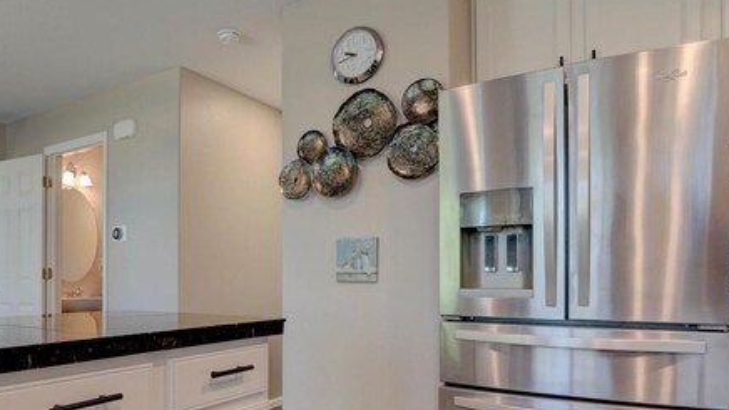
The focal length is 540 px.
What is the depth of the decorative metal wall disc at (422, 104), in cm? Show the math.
Opposite edges: (423, 77), (423, 124)
True span: about 20.4 cm
Apparent span = 124 - 77 = 47 px
Distance from the camera = focal length * true span / apparent span = 540 * 20.4 / 47 = 234.4 cm
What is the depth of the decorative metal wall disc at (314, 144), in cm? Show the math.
Opposite edges: (311, 129), (311, 164)
True span: about 17.7 cm
Apparent span = 164 - 129 = 35 px
Distance from the camera = focal length * true span / apparent span = 540 * 17.7 / 35 = 273.1 cm
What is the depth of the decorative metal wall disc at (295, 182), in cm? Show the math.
Opposite edges: (294, 159), (294, 200)
True span: about 21.3 cm
Apparent span = 200 - 159 = 41 px
Distance from the camera = focal length * true span / apparent span = 540 * 21.3 / 41 = 280.5 cm
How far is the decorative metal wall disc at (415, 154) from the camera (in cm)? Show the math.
Opposite edges: (412, 122), (412, 180)
True span: about 25.4 cm
Apparent span = 180 - 122 = 58 px
Distance from the camera = focal length * true span / apparent span = 540 * 25.4 / 58 = 236.5 cm
